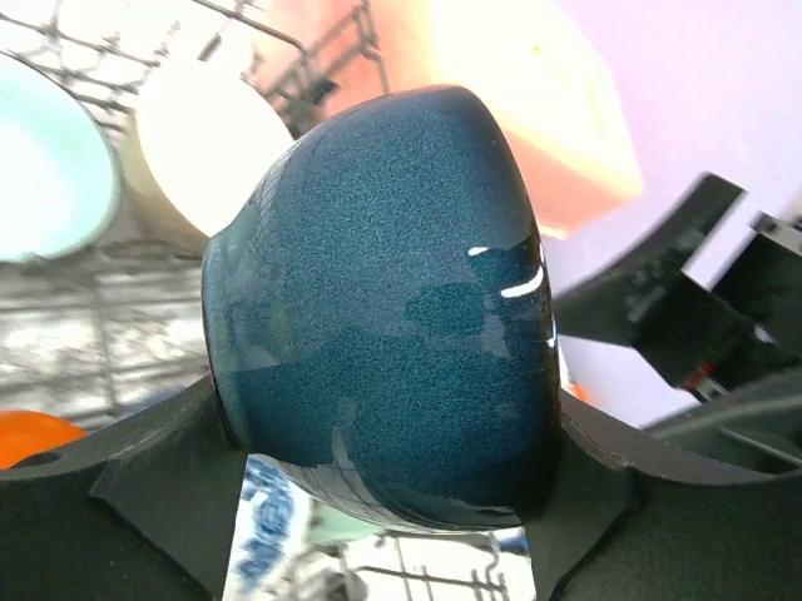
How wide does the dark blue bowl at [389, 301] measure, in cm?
7.1 cm
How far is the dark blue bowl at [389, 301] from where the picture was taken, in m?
It's 0.086 m away.
